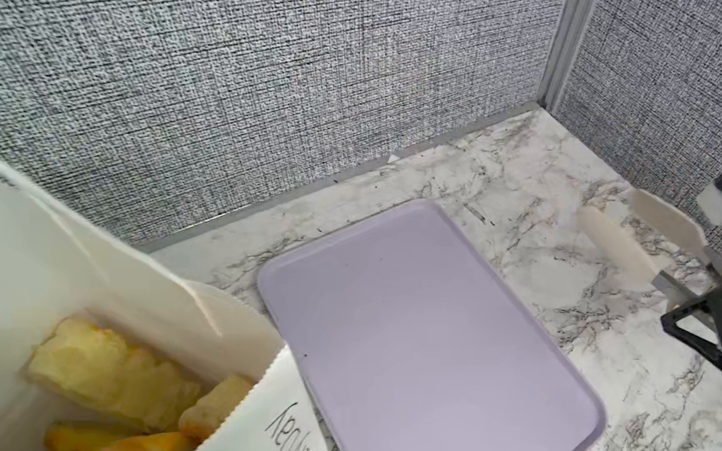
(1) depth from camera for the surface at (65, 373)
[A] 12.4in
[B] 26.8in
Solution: A
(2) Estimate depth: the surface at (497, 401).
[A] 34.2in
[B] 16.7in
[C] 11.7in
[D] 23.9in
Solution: B
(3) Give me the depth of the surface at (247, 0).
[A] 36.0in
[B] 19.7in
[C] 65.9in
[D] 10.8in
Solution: B
